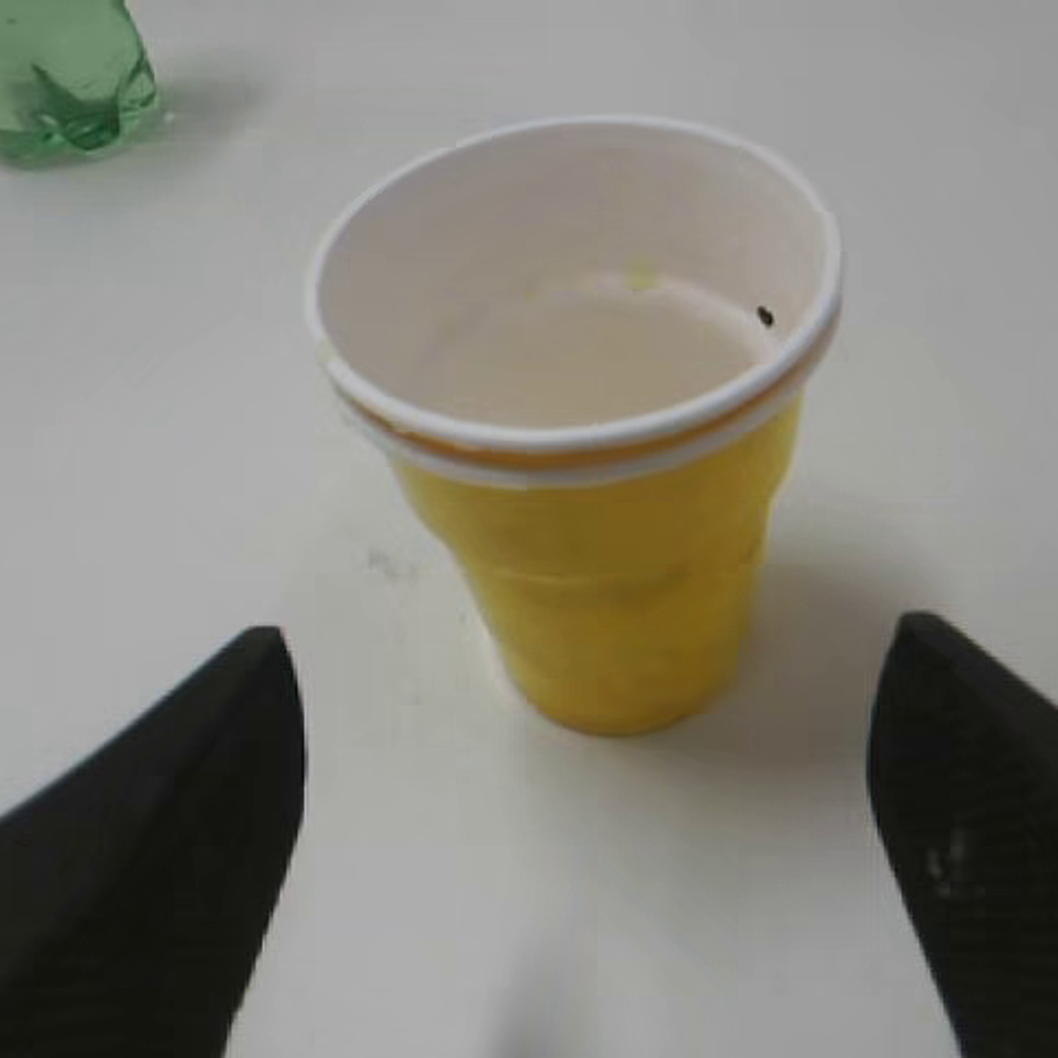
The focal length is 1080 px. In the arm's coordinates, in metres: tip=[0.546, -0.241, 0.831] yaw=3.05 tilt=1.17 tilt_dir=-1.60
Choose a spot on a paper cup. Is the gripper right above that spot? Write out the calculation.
Paper cup: at (605, 538)
Spot straight below the gripper: (640, 908)
Error right in the picture ≈ 0.003 m
Error up in the picture ≈ 0.024 m
Picture right, in the arm's axes = (cos(yaw), sin(yaw)) = (cos(3.05), sin(3.05)) = (-0.996, 0.091)
Picture up, in the arm's axes = (-sin(yaw), cos(yaw)) = (-0.091, -0.996)
Move = error right * picture right + error up * picture up = 0.003 * (-0.996, 0.091) + 0.024 * (-0.091, -0.996) = (-0.005, -0.024) m
Goal = tip + move = (0.546, -0.241) + (-0.005, -0.024) = (0.541, -0.265) m
Distance to move = sqrt((-0.005)^2 + (-0.024)^2) = 0.025 m
Lined up (within 0.02 m)? 0.025 >= 0.02, so no
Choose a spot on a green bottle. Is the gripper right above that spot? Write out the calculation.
Green bottle: at (51, 78)
Spot straight below the gripper: (640, 908)
Error right in the picture ≈ -0.160 m
Error up in the picture ≈ 0.244 m
Picture right, in the arm's axes = (cos(yaw), sin(yaw)) = (cos(3.05), sin(3.05)) = (-0.996, 0.091)
Picture up, in the arm's axes = (-sin(yaw), cos(yaw)) = (-0.091, -0.996)
Move = error right * picture right + error up * picture up = -0.160 * (-0.996, 0.091) + 0.244 * (-0.091, -0.996) = (0.137, -0.258) m
Goal = tip + move = (0.546, -0.241) + (0.137, -0.258) = (0.683, -0.499) m
Distance to move = sqrt(0.137^2 + (-0.258)^2) = 0.292 m
Lined up (within 0.02 m)? 0.292 >= 0.02, so no
